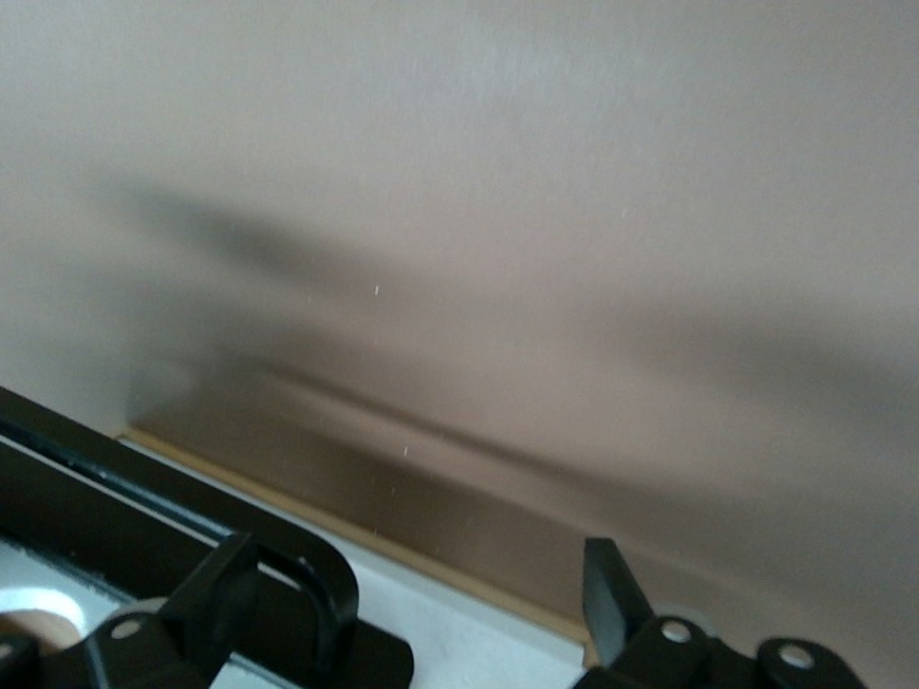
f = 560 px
State the distance between the gripper fingertips and the handle at <323, 589>. No need to be exact.

35 millimetres

